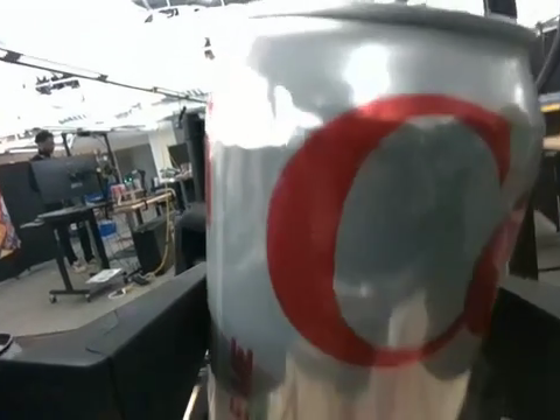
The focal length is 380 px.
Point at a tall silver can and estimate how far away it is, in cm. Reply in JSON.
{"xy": [376, 123], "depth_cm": 5.7}
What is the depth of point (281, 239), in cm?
6.6
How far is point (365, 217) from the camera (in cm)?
6.2
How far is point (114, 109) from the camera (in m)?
4.891
